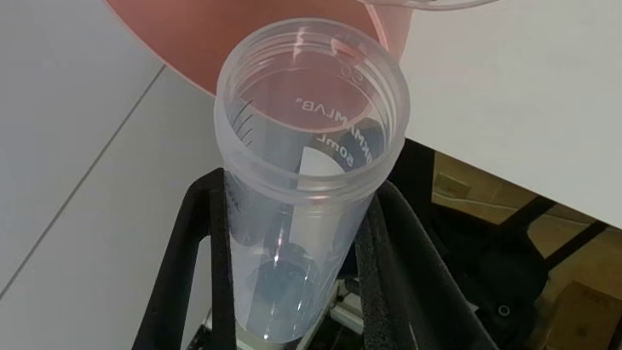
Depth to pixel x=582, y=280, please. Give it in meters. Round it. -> approximately 2.57 meters
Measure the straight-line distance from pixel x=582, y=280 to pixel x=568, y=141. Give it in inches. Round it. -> approximately 101 inches
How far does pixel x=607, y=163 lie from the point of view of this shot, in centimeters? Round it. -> approximately 31 centimeters
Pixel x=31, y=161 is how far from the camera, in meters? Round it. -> approximately 0.34 meters
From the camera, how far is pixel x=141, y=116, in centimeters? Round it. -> approximately 44 centimeters
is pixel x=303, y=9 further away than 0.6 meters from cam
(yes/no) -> no
